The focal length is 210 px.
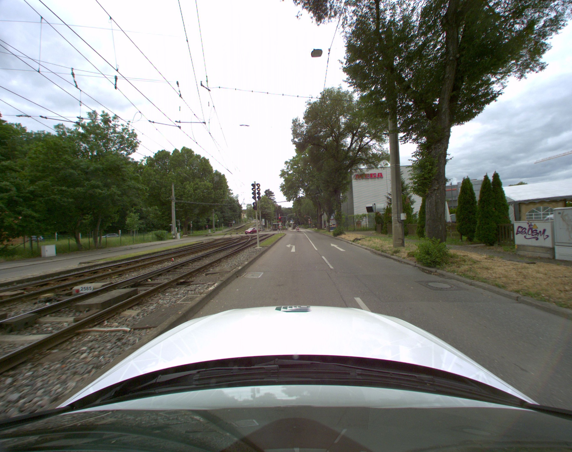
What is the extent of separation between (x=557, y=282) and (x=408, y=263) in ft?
12.8

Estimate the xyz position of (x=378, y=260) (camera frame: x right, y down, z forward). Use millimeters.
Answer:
(3654, 1477, 8843)

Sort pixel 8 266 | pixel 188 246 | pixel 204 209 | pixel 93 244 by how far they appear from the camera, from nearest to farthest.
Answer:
pixel 8 266, pixel 188 246, pixel 93 244, pixel 204 209

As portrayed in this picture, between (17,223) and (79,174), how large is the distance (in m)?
6.62

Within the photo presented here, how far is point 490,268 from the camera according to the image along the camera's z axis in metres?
5.61

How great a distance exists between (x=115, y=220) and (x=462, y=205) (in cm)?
3341

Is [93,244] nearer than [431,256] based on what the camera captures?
No

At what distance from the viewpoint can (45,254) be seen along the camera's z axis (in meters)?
17.8

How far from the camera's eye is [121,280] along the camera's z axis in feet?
22.3

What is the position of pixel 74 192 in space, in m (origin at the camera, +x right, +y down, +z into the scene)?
(-21.10, -3.08, 20.90)

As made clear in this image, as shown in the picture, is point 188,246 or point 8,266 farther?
point 188,246

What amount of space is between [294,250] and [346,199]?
106 ft

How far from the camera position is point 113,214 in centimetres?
2547

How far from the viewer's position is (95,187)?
20007mm

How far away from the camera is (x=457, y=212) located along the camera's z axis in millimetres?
11824

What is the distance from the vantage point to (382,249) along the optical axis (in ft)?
36.3

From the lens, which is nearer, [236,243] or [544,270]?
[544,270]

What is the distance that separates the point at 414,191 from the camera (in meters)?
7.85

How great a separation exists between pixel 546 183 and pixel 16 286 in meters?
22.9

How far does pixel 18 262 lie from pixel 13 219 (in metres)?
3.20

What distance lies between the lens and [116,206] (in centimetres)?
2113

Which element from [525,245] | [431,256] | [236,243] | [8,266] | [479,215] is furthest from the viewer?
[236,243]

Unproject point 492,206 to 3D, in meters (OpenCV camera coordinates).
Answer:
(9.23, -0.81, 9.77)
